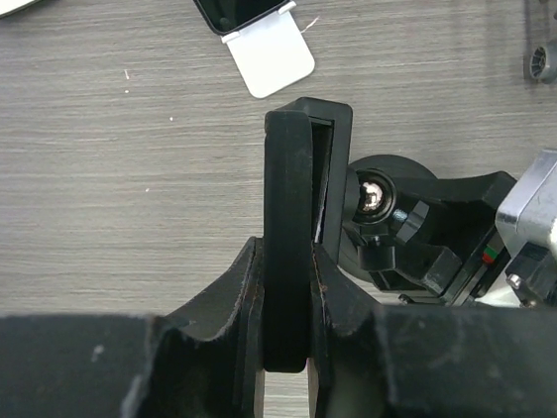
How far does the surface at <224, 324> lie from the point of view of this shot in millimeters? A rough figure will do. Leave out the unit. 73
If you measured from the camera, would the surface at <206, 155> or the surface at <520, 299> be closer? surface at <520, 299>
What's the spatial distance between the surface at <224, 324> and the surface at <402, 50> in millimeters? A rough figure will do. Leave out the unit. 347
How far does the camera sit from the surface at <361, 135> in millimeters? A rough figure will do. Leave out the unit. 351
